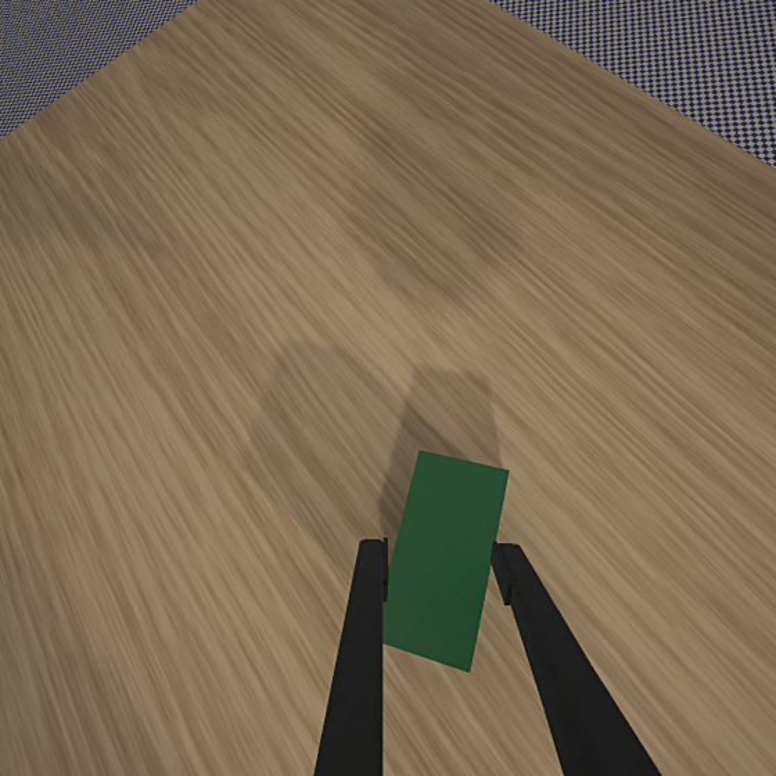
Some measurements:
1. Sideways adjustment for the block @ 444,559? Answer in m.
right by 0.010
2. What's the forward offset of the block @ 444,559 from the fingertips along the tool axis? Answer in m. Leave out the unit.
0.062
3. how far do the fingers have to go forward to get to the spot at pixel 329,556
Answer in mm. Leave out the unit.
122
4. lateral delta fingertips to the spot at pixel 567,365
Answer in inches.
right by 3.7
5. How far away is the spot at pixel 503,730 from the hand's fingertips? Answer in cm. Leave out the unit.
16.0
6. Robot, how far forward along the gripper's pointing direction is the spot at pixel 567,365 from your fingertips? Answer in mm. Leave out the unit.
164
